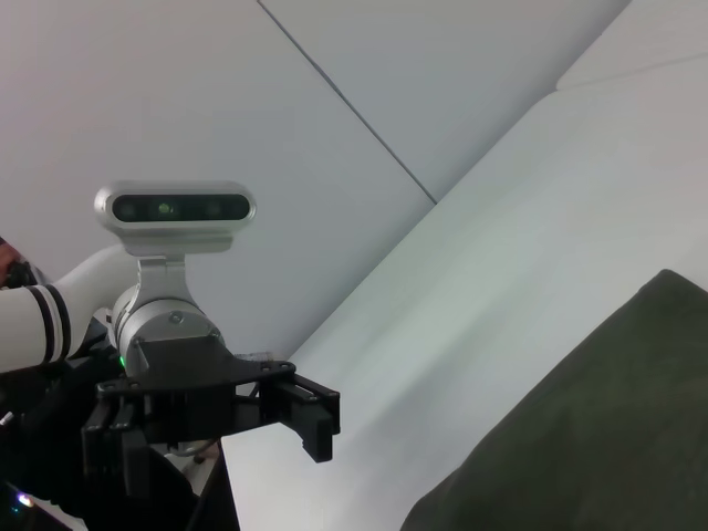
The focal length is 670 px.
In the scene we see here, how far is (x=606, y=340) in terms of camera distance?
0.407 metres

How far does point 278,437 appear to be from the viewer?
679 millimetres

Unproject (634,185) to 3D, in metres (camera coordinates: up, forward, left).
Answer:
(0.065, 0.520, -0.211)

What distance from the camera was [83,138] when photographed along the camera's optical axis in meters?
0.768

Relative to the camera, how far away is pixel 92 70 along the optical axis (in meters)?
0.756

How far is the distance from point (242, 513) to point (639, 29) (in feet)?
2.209

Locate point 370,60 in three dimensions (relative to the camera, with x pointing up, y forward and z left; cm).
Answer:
(26.1, 83.8, -1.2)

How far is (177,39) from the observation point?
0.774 meters

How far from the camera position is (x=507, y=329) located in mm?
500

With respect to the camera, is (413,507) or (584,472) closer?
(584,472)

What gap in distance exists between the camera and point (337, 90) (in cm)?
83.6

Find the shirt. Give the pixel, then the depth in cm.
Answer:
[585, 431], 36.4 cm

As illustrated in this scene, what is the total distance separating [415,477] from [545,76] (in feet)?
2.097

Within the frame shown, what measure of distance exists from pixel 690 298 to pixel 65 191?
0.663 metres

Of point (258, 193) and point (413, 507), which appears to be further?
point (258, 193)

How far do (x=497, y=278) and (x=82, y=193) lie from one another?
0.492 m

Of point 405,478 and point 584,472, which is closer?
point 584,472

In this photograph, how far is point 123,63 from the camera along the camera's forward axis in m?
0.764
